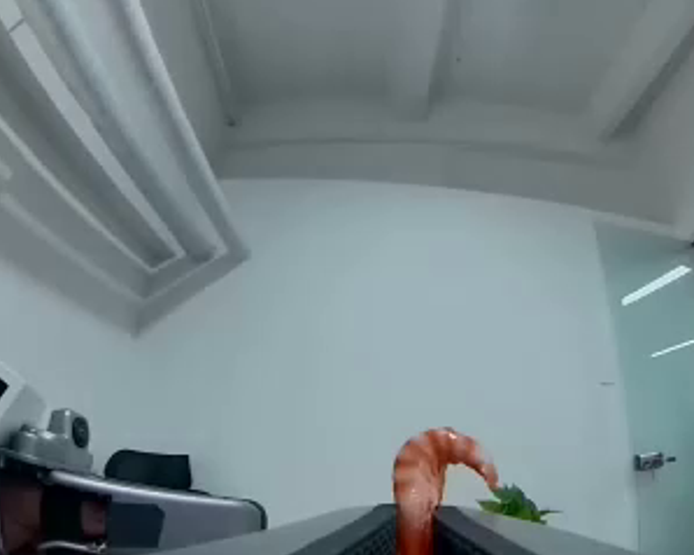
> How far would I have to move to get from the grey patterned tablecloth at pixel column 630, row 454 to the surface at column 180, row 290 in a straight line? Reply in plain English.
I'd need a view that shows the grey patterned tablecloth, and this one doesn't.
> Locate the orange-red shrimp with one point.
column 425, row 500
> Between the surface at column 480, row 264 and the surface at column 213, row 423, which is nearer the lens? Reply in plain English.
Between the surface at column 480, row 264 and the surface at column 213, row 423, the nearer to the camera turns out to be the surface at column 213, row 423.
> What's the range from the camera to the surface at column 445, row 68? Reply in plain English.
The surface at column 445, row 68 appears at a camera distance of 7.4 ft.
